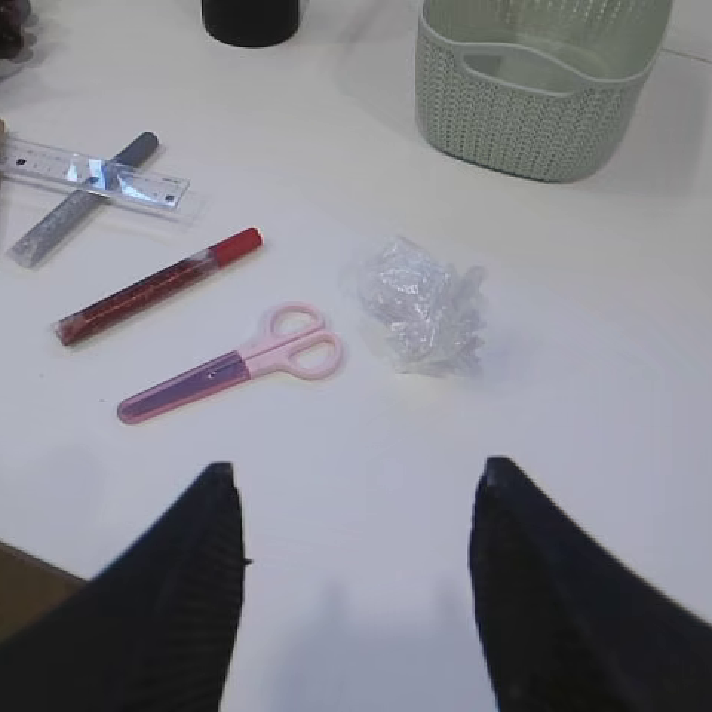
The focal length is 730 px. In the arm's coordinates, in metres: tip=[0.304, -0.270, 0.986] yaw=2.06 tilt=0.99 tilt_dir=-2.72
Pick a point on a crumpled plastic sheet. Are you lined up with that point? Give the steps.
Crumpled plastic sheet: at (422, 304)
Spot straight below the gripper: (299, 670)
Gap right in the image ≈ 0.061 m
Gap up in the image ≈ 0.179 m
Image right, in the arm's axes = (cos(yaw), sin(yaw)) = (cos(2.06), sin(2.06)) = (-0.470, 0.883)
Image up, in the arm's axes = (-sin(yaw), cos(yaw)) = (-0.883, -0.470)
Move = gap right × image right + gap up × image up = 0.061 × (-0.470, 0.883) + 0.179 × (-0.883, -0.470) = (-0.187, -0.030) m
Target = tip + move = (0.304, -0.270) + (-0.187, -0.030) = (0.117, -0.300) m
Length of the move = √((-0.187)² + (-0.030)²) = 0.189 m
Lined up (within 0.02 m)? 0.189 ≥ 0.02, so no
